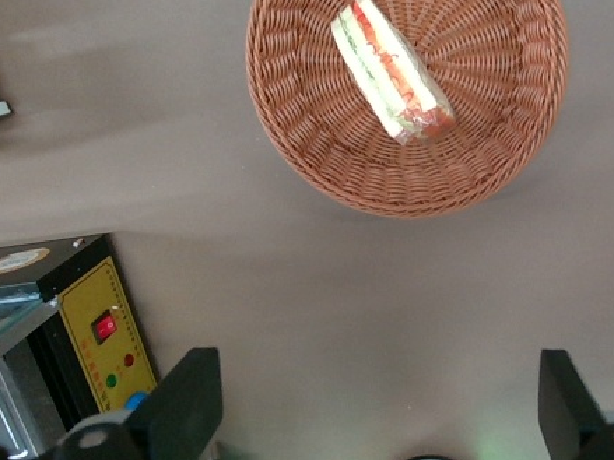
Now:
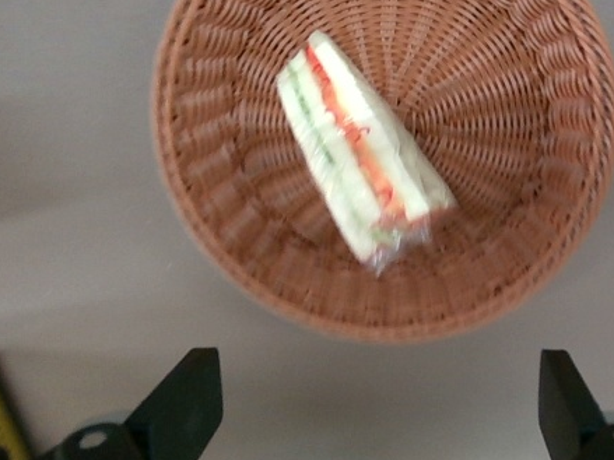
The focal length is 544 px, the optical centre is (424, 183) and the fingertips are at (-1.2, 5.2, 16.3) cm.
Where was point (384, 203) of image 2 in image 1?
[407, 100]
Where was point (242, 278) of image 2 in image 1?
[302, 167]
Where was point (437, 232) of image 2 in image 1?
[440, 140]
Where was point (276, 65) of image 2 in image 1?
[329, 16]
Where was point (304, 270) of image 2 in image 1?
[345, 166]
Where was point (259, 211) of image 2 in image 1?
[313, 123]
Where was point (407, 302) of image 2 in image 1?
[419, 189]
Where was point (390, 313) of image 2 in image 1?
[406, 196]
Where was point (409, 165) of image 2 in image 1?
[424, 81]
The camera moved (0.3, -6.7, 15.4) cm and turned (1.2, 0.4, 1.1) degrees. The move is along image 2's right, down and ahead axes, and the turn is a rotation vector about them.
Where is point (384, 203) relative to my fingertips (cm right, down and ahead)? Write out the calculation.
Match in image 1: (407, 100)
Lens distortion: small
With the camera's turn undone = (407, 100) rotated by (-1.2, -0.4, -1.1) degrees = (402, 112)
Disparity in y = 112 - 203 = -91 px
Pixels from centre = 112 - 183 = -71 px
Depth = (focal length · move down - pixels from centre · move ahead) / disparity = (544 · (-6.7) - (-71) · 15.4) / (-91) = (-3644.8 - (-1093.4)) / (-91) = -2551.4 / (-91) = 28.0 cm
Right of the camera = (x - centre x) · depth / focal length = (384 - 424) · 28.0 / 544 = -2.1 cm
Down from the camera = (y - centre y) · depth / focal length = (203 - 183) · 28.0 / 544 = 1.0 cm
From the fingertips = (right, down, depth) - fingertips = (-2.1, 1.0, 28.0) - (-1.2, 5.2, 16.3) = (-0.9, -4.2, 11.7) cm
If I closed now, would that point be between the fingertips? no
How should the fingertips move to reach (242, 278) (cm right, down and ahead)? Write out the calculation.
Match in image 1: (302, 167)
Lens distortion: small
With the camera's turn undone = (302, 167) rotated by (-1.2, -0.4, -1.1) degrees = (298, 181)
Disparity in y = 181 - 278 = -97 px
Pixels from centre = 181 - 183 = -2 px
Depth = (focal length · move down - pixels from centre · move ahead) / disparity = (544 · (-6.7) - (-2) · 15.4) / (-97) = (-3644.8 - (-30.8)) / (-97) = -3614 / (-97) = 37.3 cm
Right of the camera = (x - centre x) · depth / focal length = (242 - 424) · 37.3 / 544 = -12.5 cm
Down from the camera = (y - centre y) · depth / focal length = (278 - 183) · 37.3 / 544 = 6.5 cm
From the fingertips = (right, down, depth) - fingertips = (-12.5, 6.5, 37.3) - (-1.2, 5.2, 16.3) = (-11.3, 1.3, 21.0) cm
If I closed now, would that point be between the fingertips? no
